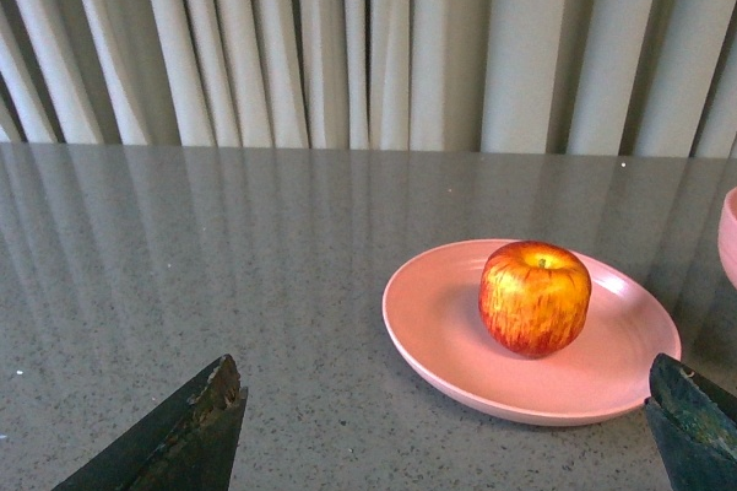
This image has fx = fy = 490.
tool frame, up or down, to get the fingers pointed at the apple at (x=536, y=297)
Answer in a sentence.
For pointing at the apple at (x=536, y=297), the required vertical shift in the gripper's own frame is down.
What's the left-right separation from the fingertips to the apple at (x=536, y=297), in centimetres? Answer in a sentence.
The left/right displacement of the apple at (x=536, y=297) relative to the tool tip is 7.7 cm right.
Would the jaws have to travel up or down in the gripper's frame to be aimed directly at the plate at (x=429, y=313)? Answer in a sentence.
To aim directly at the plate at (x=429, y=313), the end effector must shift, in its own frame, down.
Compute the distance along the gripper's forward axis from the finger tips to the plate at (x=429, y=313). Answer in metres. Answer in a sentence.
In the gripper's forward direction, the gap from the tips to the plate at (x=429, y=313) measures 0.214 m.
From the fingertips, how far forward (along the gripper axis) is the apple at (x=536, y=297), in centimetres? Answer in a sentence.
Projected onto the approach axis, the distance from the fingertips to the apple at (x=536, y=297) comes to 16.1 cm.
